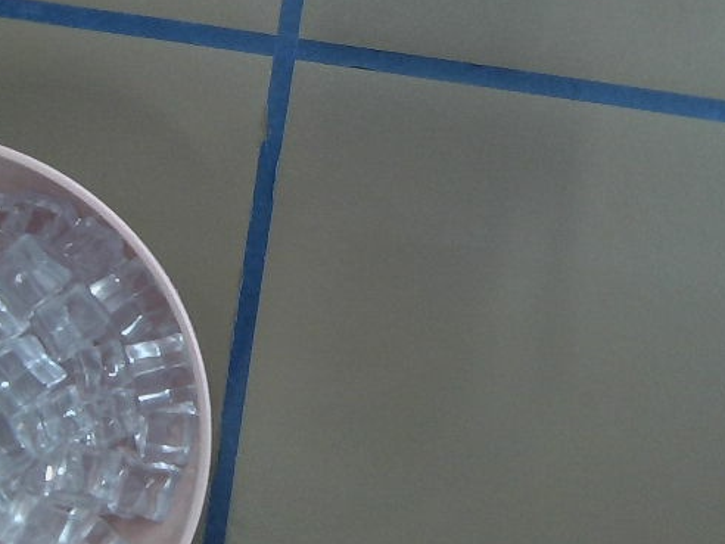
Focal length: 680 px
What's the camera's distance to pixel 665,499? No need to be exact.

0.34 meters.

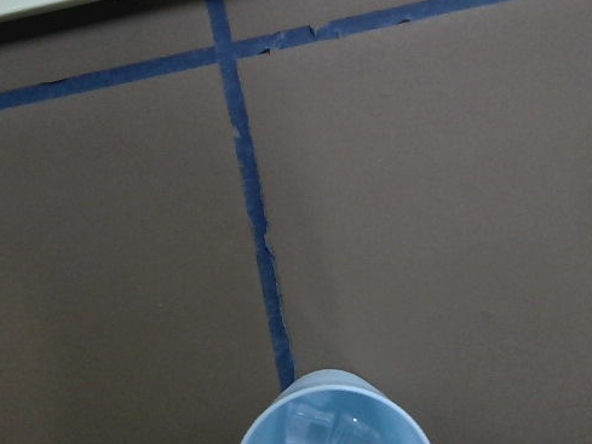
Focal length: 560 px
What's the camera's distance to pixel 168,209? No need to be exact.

0.30 meters.

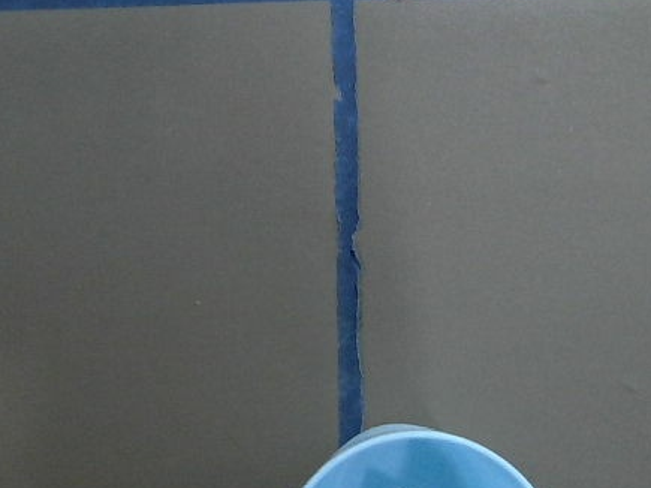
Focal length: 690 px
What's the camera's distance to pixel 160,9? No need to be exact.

0.28 meters.

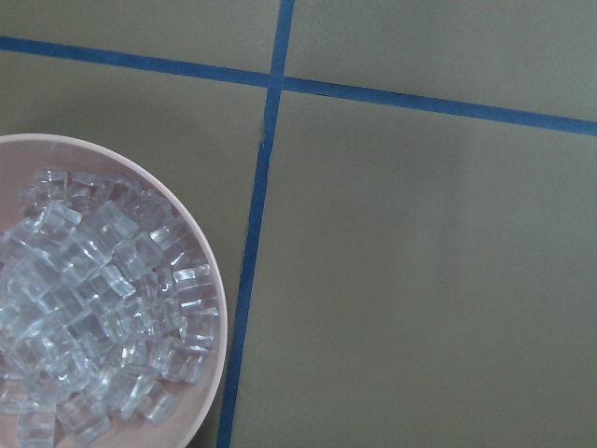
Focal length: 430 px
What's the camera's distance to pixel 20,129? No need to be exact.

0.32 meters.

